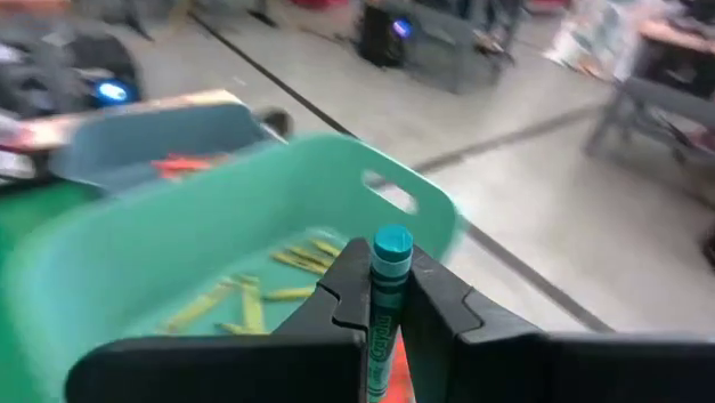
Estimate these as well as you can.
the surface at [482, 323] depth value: 6.2 centimetres.
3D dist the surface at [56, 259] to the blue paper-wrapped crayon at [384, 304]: 23.8 centimetres.
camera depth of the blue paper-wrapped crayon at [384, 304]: 8.9 centimetres.
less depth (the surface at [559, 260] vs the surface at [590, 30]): The surface at [559, 260].
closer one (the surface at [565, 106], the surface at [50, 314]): The surface at [50, 314].
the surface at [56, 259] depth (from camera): 22.8 centimetres.
